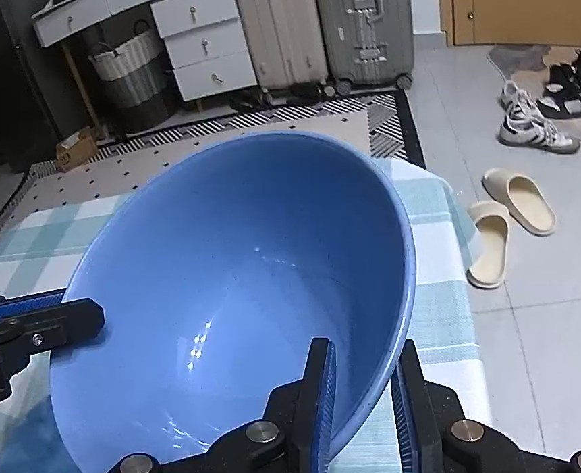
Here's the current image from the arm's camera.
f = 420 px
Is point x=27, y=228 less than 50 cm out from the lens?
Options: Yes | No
No

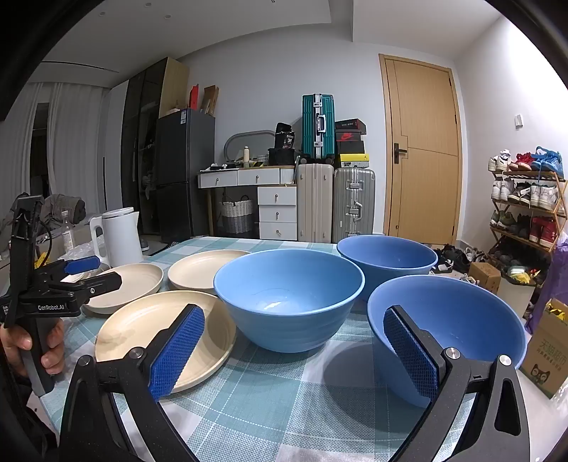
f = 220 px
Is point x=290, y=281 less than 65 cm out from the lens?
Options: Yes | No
Yes

